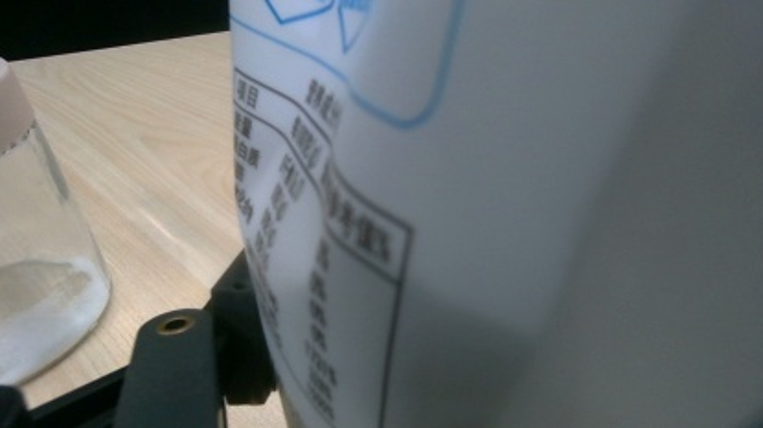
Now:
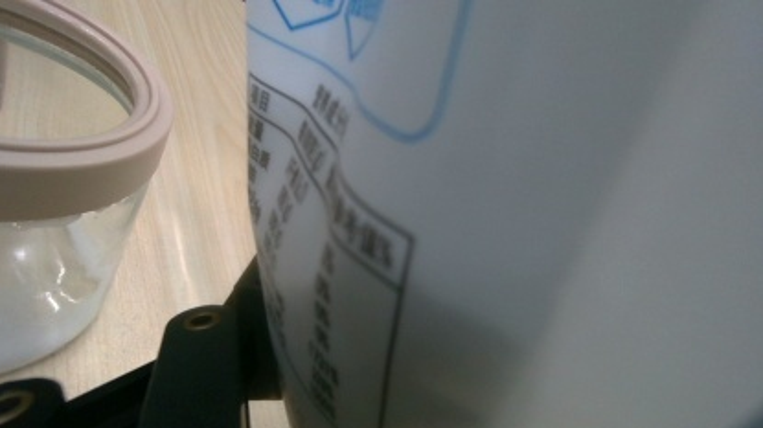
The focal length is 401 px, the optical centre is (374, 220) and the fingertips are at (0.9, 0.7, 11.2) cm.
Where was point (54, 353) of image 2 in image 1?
[72, 349]
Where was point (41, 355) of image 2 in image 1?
[60, 353]
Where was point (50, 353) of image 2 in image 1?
[68, 350]
